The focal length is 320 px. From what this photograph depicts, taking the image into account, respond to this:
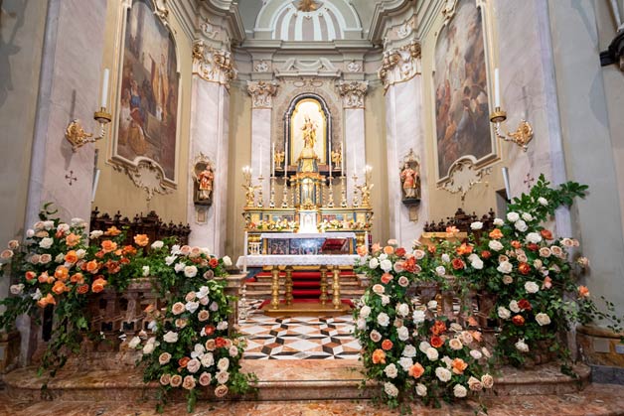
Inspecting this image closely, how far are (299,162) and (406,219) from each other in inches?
158

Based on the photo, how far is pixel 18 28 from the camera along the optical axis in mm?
3203

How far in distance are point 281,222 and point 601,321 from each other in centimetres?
754

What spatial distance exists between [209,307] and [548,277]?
9.48 ft

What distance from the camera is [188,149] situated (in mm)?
9531

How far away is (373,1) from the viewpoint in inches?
505

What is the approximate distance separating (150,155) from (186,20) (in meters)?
4.81

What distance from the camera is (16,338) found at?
113 inches

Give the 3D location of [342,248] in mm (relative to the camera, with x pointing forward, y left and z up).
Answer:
(5957, -557, -749)

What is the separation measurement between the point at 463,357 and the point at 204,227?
865 centimetres

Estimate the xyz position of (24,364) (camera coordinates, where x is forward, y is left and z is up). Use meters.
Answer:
(2.90, 2.58, -1.41)

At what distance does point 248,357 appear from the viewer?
138 inches

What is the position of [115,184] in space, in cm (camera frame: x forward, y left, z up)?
(609, 369, 45)

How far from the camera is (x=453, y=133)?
802 cm

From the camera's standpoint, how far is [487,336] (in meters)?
3.02

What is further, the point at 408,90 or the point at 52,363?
the point at 408,90

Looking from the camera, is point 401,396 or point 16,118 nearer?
point 401,396

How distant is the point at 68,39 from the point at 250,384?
392 cm

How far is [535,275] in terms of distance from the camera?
9.41 feet

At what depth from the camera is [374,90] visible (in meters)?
12.2

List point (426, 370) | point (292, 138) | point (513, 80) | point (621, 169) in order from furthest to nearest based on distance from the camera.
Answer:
point (292, 138), point (513, 80), point (621, 169), point (426, 370)

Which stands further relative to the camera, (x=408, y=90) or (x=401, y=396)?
(x=408, y=90)

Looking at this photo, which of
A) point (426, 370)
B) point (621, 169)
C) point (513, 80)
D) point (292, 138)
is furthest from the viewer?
point (292, 138)
